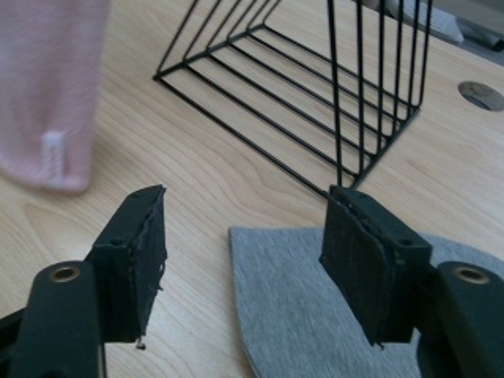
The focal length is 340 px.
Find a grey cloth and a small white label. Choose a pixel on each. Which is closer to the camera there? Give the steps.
Grey cloth: at (304, 339), depth ≈ 17.8 cm
Small white label: at (54, 147), depth ≈ 21.0 cm
Depths: 17.8 < 21.0
Answer: grey cloth
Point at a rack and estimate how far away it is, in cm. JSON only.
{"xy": [320, 114], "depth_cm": 30.2}
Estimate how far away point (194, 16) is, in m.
0.379
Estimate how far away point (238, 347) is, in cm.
17.8
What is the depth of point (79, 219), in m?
0.212
